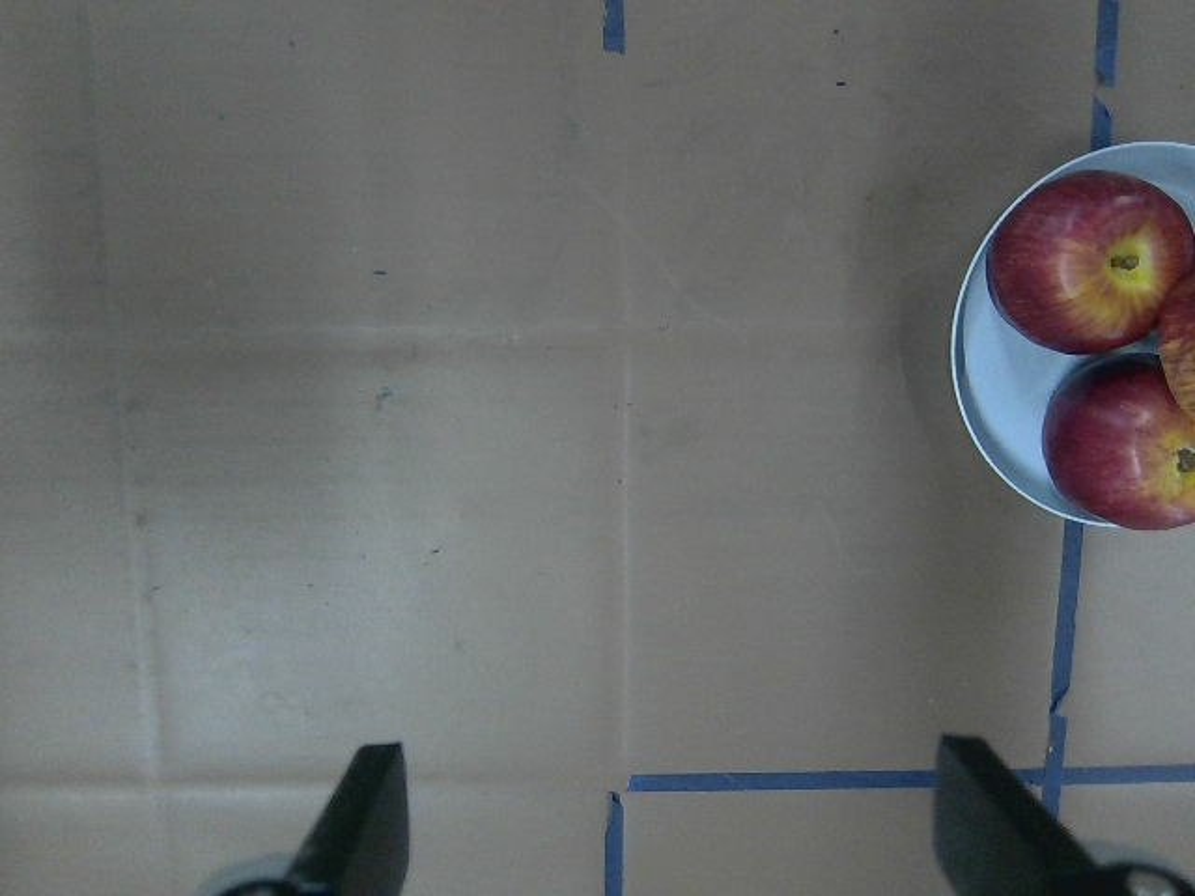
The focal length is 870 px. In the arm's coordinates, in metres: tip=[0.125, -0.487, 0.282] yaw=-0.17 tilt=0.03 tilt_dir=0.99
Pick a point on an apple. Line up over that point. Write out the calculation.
Apple: pixel (1089, 252)
Where the gripper would land: (619, 516)
Offset right in the image ≈ 0.192 m
Offset up in the image ≈ 0.116 m
Image right, in the arm's axes = (cos(yaw), sin(yaw)) = (cos(-0.17), sin(-0.17)) = (0.986, -0.169)
Image up, in the arm's axes = (-sin(yaw), cos(yaw)) = (0.169, 0.986)
Move = offset right · image right + offset up · image up = 0.192 · (0.986, -0.169) + 0.116 · (0.169, 0.986) = (0.209, 0.082) m
Target = tip + move = (0.125, -0.487) + (0.209, 0.082) = (0.334, -0.405) m
Distance to move = √(0.209² + 0.082²) = 0.225 m
Lined up already (within 0.02 m)? 0.225 ≥ 0.02, so no
